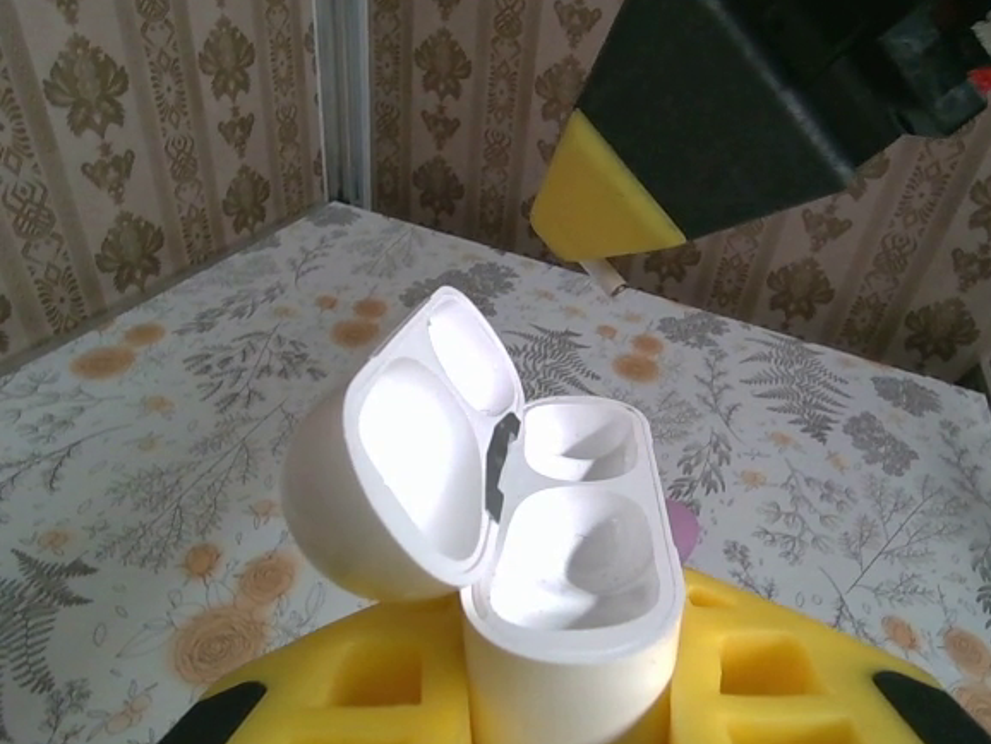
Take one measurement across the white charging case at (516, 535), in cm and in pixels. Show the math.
Actual size: about 4.2 cm
Opposite edges: (369, 362), (656, 701)
Size in the image = sqrt((656 - 369)^2 + (701 - 362)^2) = 444 px
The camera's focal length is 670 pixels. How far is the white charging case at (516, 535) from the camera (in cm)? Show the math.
Depth = focal length * actual size / size in the image = 670 * 4.2 / 444 = 6.3 cm
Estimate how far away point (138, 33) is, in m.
0.521
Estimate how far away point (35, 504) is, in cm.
38.1
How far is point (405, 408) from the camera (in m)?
0.069
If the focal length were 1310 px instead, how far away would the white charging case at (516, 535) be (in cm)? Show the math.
Depth = focal length * actual size / size in the image = 1310 * 4.2 / 444 = 12.4 cm
